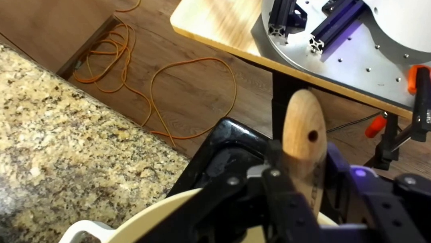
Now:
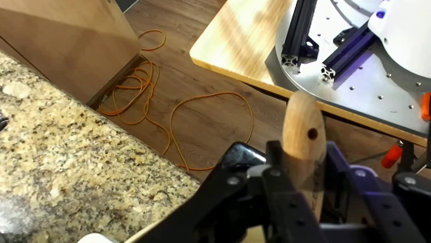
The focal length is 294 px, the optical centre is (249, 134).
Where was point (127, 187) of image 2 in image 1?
[112, 164]
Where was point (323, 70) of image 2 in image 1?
[312, 41]
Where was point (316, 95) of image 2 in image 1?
[304, 68]
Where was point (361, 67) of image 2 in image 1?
[350, 37]
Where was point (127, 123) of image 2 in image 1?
[105, 91]
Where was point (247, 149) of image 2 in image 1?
[235, 125]
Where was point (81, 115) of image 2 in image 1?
[56, 88]
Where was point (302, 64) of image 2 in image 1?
[289, 35]
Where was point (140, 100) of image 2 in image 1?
[117, 66]
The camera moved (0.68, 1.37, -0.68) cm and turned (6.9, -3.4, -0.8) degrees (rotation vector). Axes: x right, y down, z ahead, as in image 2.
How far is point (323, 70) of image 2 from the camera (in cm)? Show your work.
In image 1: (312, 41)
Lens distortion: small
Corrected for the turn = (312, 41) rotated by (-6.9, 3.4, 0.8) degrees = (329, 79)
Disparity in y = 79 - 70 = 9 px, too small to triangulate
Depth: about 42.3 cm
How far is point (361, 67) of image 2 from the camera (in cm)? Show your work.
In image 1: (350, 37)
Lens distortion: small
Corrected for the turn = (350, 37) rotated by (-6.9, 3.4, 0.8) degrees = (367, 75)
Disparity in y = 75 - 67 = 8 px, too small to triangulate
Depth: about 42.9 cm
